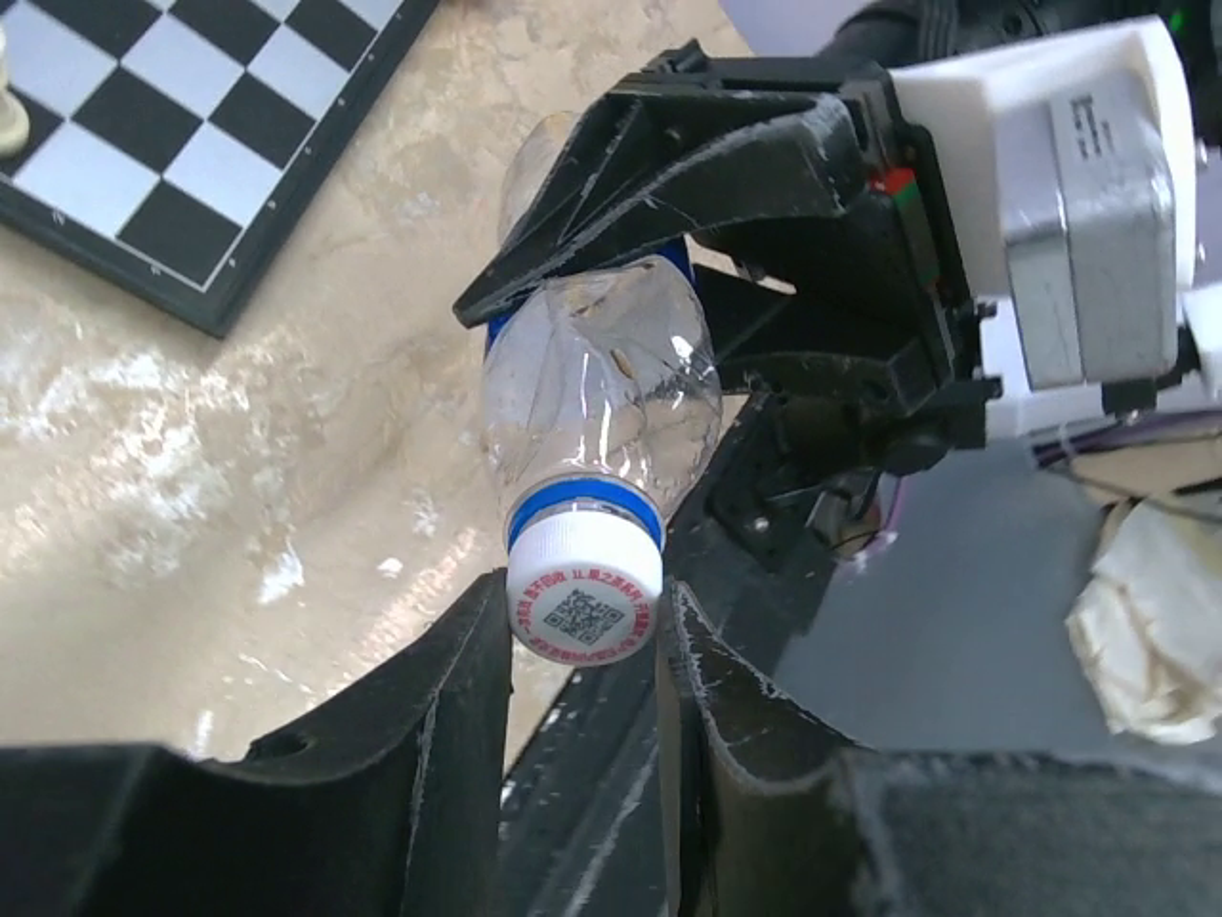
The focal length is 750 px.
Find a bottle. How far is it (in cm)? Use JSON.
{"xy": [600, 373], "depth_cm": 16.1}
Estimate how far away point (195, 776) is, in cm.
3.6
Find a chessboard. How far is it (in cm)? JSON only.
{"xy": [193, 123], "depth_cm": 31.7}
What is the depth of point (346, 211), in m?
0.37
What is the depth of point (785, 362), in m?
0.20
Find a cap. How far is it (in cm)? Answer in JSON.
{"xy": [583, 581], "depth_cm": 13.2}
